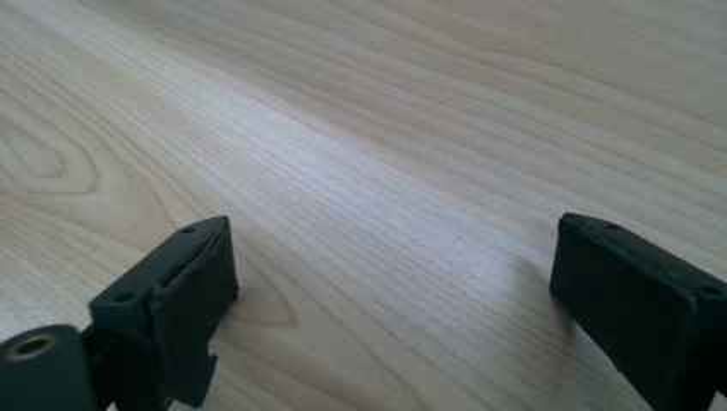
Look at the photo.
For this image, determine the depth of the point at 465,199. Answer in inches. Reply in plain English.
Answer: Roughly 4.5 inches.
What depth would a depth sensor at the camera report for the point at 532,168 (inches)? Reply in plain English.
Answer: Around 4.7 inches.
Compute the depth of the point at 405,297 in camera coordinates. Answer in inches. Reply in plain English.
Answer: It's roughly 3.9 inches from the lens.
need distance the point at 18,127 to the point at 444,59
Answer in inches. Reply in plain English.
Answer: 6.1 inches or so.
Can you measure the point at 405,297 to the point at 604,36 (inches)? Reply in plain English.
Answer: Looks like 5.2 inches.
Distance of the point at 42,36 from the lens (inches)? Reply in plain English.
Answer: Estimated at 5.9 inches.
